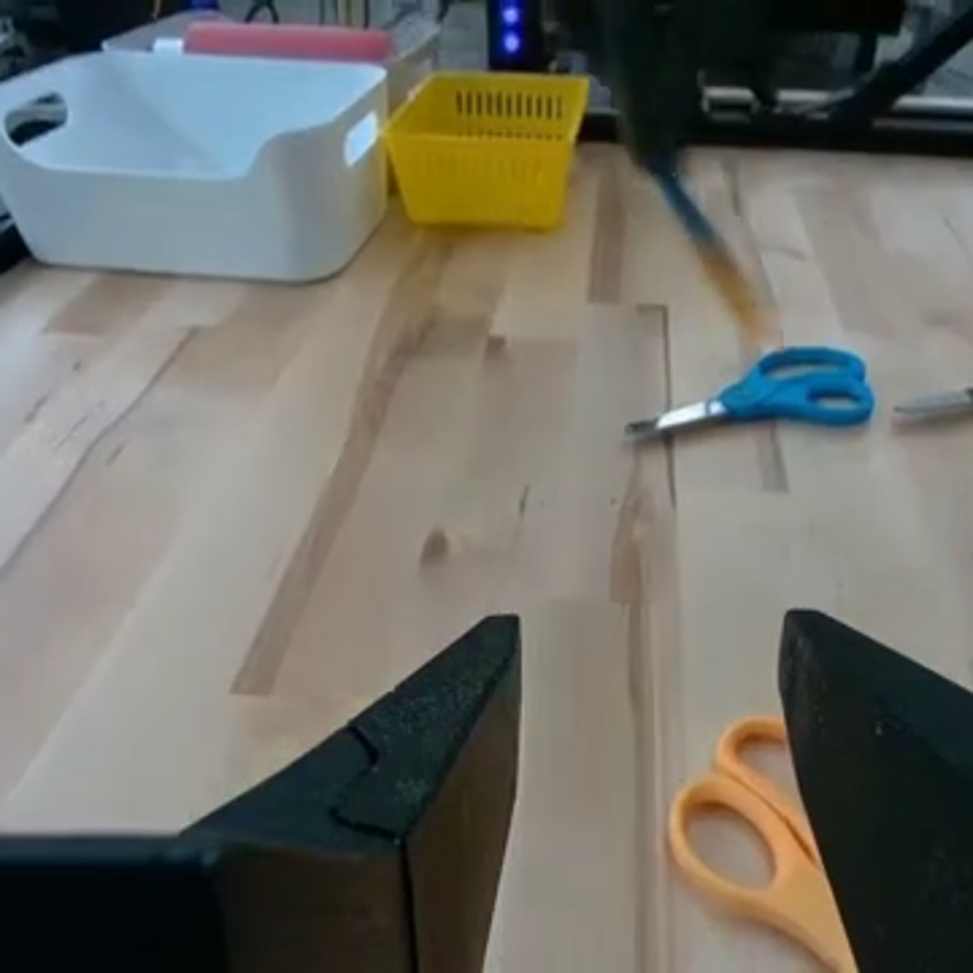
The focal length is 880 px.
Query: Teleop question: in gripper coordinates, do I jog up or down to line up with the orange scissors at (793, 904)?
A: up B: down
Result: B
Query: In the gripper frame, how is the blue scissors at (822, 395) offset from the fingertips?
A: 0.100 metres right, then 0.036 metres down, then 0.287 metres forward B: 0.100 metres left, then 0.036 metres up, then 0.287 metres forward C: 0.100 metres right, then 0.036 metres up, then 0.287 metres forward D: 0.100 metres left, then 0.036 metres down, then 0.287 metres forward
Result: A
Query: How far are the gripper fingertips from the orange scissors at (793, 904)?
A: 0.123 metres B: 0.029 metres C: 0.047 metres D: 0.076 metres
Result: A
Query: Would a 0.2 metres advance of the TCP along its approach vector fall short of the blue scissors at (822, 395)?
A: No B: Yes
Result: B
